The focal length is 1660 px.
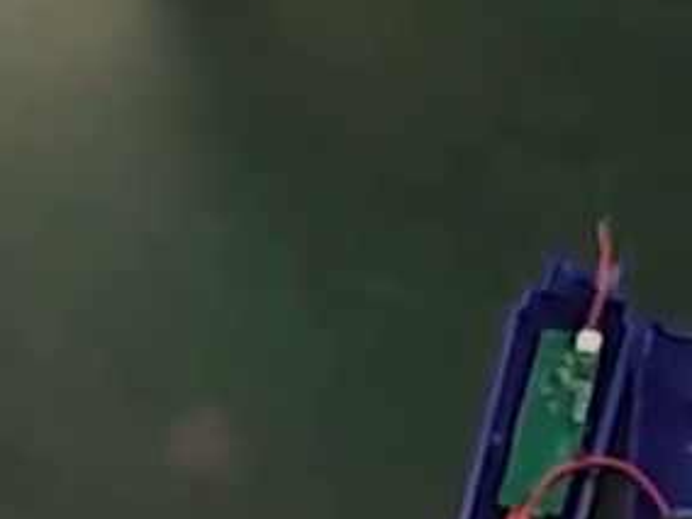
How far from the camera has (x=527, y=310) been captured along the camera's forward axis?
1.757 ft

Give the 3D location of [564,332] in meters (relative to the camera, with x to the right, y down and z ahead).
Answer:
(0.070, 0.024, 0.534)

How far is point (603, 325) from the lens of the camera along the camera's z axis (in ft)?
1.74

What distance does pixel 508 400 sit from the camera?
0.51 m

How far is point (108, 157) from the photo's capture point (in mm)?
657

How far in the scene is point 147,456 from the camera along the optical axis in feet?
1.79

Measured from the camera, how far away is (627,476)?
1.605 ft

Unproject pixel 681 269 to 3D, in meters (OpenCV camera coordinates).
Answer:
(0.113, 0.003, 0.562)

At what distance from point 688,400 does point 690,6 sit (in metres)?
0.20

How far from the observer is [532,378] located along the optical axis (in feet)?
1.72

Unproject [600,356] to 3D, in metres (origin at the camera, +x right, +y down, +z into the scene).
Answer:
(0.080, 0.031, 0.524)

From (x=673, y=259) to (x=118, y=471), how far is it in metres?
0.20

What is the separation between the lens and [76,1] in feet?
2.37

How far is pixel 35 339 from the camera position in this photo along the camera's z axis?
590 mm
